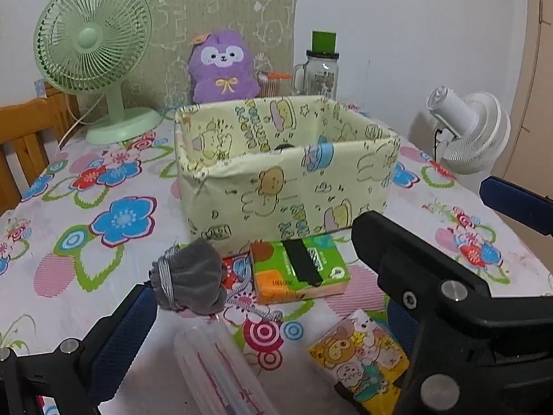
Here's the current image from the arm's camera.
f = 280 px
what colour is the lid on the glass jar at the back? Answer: green
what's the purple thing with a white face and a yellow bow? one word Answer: plush
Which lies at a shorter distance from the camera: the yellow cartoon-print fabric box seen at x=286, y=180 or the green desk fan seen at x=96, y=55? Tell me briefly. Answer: That's the yellow cartoon-print fabric box.
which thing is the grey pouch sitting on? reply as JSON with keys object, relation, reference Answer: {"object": "grey pouch", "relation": "on", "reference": "floral tablecloth"}
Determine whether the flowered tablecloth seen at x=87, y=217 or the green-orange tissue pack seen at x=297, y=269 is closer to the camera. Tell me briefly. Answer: The green-orange tissue pack, I think.
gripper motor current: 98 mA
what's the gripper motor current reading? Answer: 98 mA
